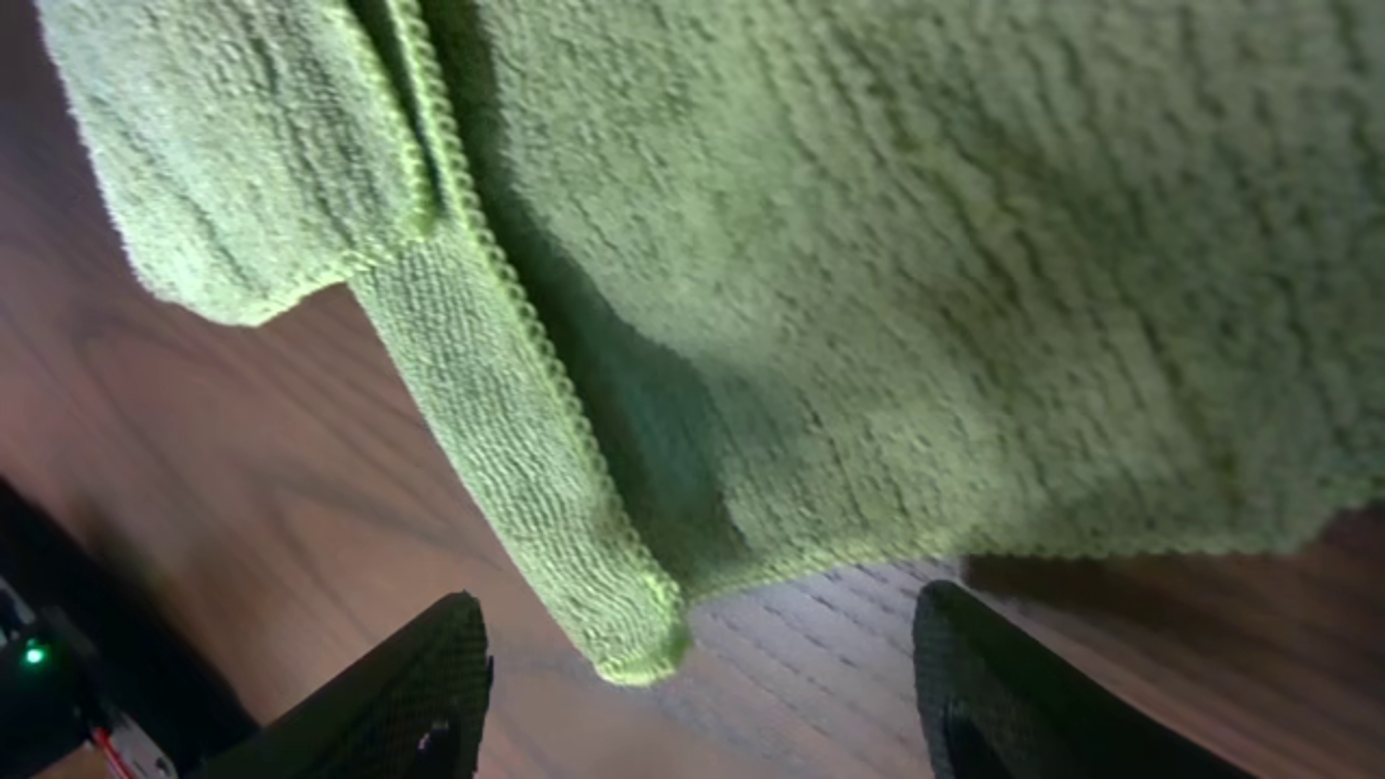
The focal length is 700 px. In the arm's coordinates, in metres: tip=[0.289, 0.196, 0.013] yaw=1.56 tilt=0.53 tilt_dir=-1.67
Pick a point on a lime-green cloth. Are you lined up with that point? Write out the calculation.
Lime-green cloth: pixel (719, 269)
Where the gripper would land: (752, 563)
Offset right in the picture ≈ -0.001 m
Offset up in the picture ≈ 0.049 m
Picture right, in the arm's axes = (cos(yaw), sin(yaw)) = (cos(1.56), sin(1.56)) = (0.011, 1.000)
Picture up, in the arm's axes = (-sin(yaw), cos(yaw)) = (-1.000, 0.011)
Move = offset right * picture right + offset up * picture up = -0.001 * (0.011, 1.000) + 0.049 * (-1.000, 0.011) = (-0.049, 0.000) m
Target = tip + move = (0.289, 0.196) + (-0.049, 0.000) = (0.240, 0.196) m
Length of the move = sqrt((-0.049)^2 + 0.000^2) = 0.049 m
Lined up (within 0.02 m)? 0.049 >= 0.02, so no
